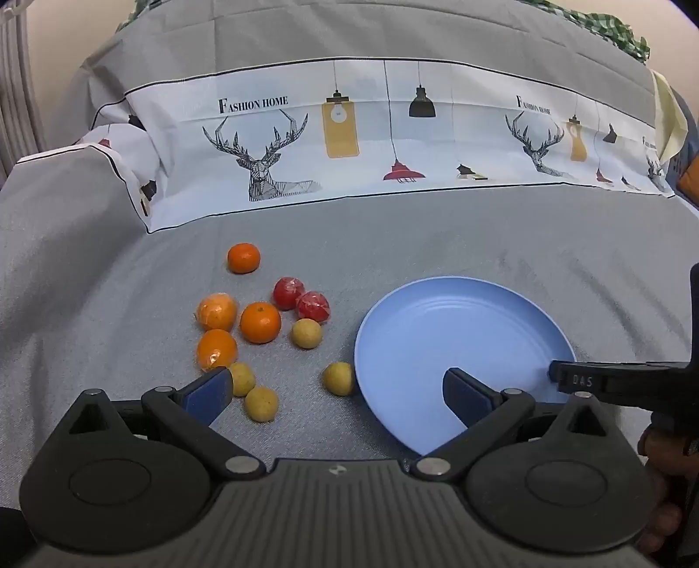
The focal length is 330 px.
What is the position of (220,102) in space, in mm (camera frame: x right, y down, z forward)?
(-218, -344, 492)

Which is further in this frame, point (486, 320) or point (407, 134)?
point (407, 134)

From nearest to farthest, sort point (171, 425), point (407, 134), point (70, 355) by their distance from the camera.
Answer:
1. point (171, 425)
2. point (70, 355)
3. point (407, 134)

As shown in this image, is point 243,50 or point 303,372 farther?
point 243,50

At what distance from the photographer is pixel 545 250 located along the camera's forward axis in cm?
39.5

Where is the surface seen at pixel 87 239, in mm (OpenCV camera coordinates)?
(-295, -60, 291)

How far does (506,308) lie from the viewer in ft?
0.998

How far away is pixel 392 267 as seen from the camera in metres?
0.378

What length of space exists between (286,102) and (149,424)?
1.944 ft

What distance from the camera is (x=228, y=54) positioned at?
0.458 meters

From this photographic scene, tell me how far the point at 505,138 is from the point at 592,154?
32.2 cm

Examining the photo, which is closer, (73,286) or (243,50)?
(73,286)

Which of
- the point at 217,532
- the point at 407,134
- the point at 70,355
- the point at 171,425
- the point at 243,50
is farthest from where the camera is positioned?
the point at 407,134

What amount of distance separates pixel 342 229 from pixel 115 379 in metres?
0.337

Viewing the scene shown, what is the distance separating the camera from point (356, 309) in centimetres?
32.9

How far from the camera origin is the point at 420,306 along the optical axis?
1.007 ft

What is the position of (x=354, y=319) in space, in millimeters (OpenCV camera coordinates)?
(15, 28, 319)

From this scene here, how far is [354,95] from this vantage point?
0.534m

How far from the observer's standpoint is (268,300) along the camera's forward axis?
13.38 inches

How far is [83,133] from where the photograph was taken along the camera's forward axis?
0.466 metres

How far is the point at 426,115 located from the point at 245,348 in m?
0.552

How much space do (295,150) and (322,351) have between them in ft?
1.368

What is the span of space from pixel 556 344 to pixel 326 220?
34.1 centimetres
